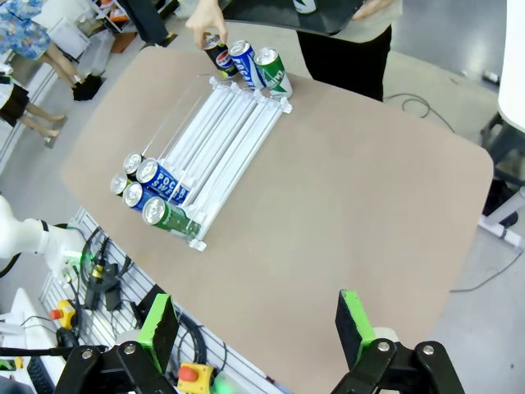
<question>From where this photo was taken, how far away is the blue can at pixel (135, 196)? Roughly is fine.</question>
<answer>54 centimeters.</answer>
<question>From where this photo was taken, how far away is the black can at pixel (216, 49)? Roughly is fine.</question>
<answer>61 centimeters.</answer>
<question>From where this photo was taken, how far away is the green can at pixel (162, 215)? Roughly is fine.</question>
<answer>51 centimeters.</answer>
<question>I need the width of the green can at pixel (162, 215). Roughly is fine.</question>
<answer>5 centimeters.</answer>
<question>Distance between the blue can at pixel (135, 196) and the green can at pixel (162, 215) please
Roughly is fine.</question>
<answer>8 centimeters.</answer>
